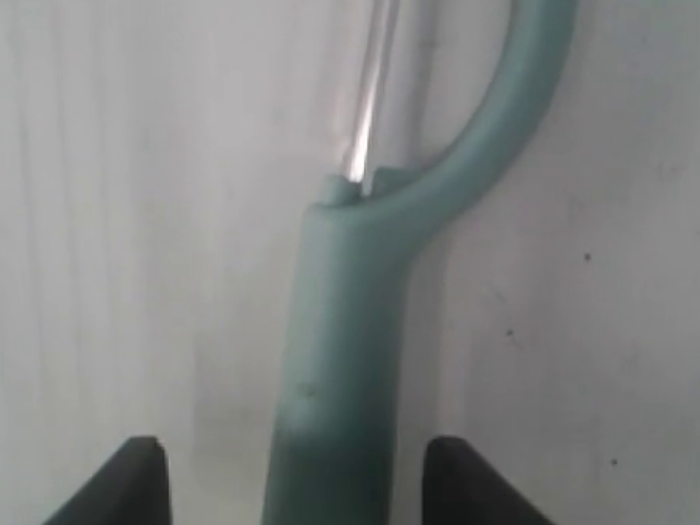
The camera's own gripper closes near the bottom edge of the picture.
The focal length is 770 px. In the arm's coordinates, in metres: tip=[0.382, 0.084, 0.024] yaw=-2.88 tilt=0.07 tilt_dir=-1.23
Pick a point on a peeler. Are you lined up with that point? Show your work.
Peeler: at (332, 407)
Going straight down, the gripper lands at: (300, 509)
Error right in the picture ~ 0.004 m
Error up in the picture ~ 0.016 m
Picture right, in the arm's axes = (cos(yaw), sin(yaw)) = (cos(-2.88), sin(-2.88)) = (-0.966, -0.259)
Picture up, in the arm's axes = (-sin(yaw), cos(yaw)) = (0.259, -0.966)
Move = error right * picture right + error up * picture up = 0.004 * (-0.966, -0.259) + 0.016 * (0.259, -0.966) = (0.000, -0.016) m
New position = tip + move = (0.382, 0.084) + (0.000, -0.016) = (0.382, 0.068) m
Length of the move = sqrt(0.000**2 + (-0.016)**2) = 0.016 m
Lined up (within 0.02 m)? 0.016 < 0.02, so yes
